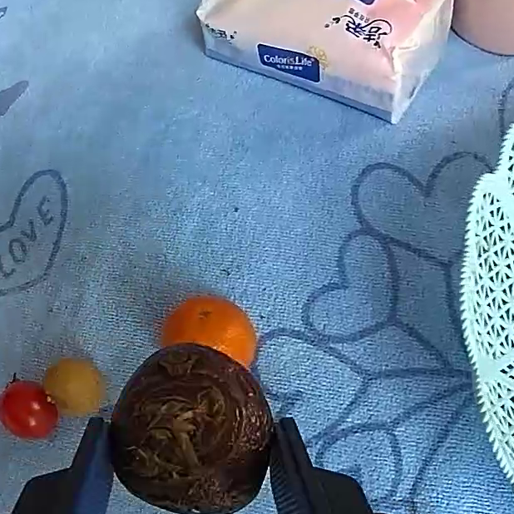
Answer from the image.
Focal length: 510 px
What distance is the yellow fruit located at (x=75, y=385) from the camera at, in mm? Around 218 millimetres.
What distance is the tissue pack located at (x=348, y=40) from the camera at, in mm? Around 217 millimetres.
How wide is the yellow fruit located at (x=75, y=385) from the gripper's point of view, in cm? 2.8 centimetres wide.
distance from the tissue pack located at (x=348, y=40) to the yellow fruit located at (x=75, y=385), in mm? Around 208 millimetres.
